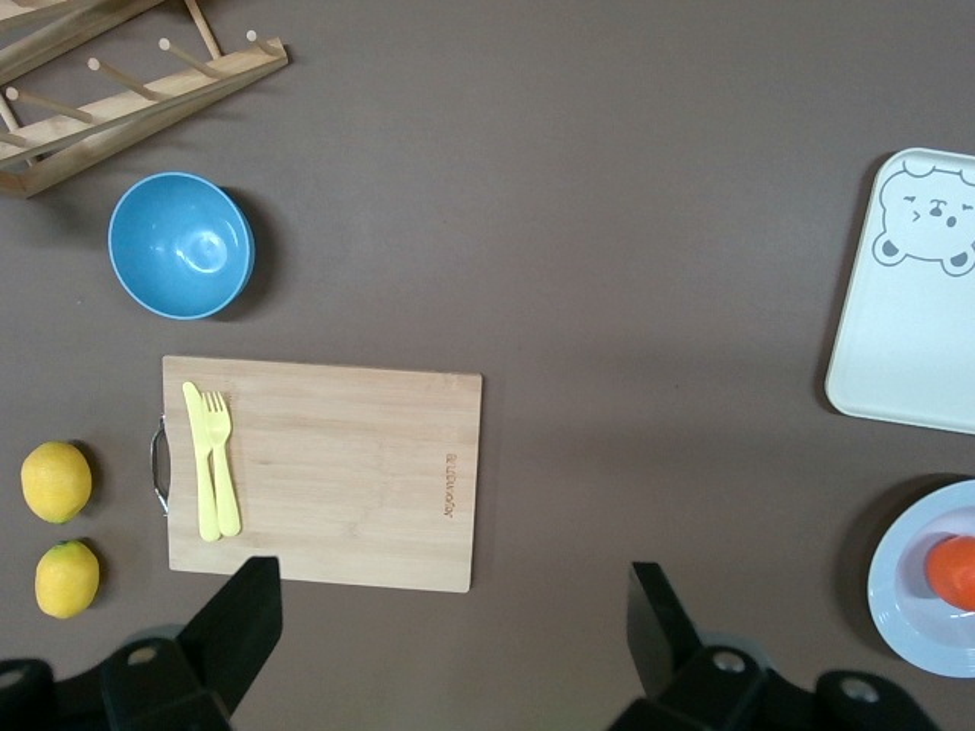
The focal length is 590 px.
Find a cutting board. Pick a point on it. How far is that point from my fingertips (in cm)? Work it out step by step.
Where the fingertips would meet: pixel (455, 595), depth ≈ 16.4 cm
Cutting board: pixel (354, 460), depth ≈ 61.3 cm
Forward = object depth − fingertip depth = 61.3 − 16.4 = 44.9 cm
Right of the fingertips ≈ -13.3 cm
Down from the fingertips ≈ 3.0 cm
Straight-line distance = √(forward² + right² + down²) = √(44.9² + (-13.3)² + 3.0²) = 46.9 cm
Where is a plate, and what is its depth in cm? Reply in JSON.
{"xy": [933, 632], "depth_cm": 63.0}
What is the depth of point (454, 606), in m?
0.65
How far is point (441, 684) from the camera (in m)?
0.66
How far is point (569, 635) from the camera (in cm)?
65.1
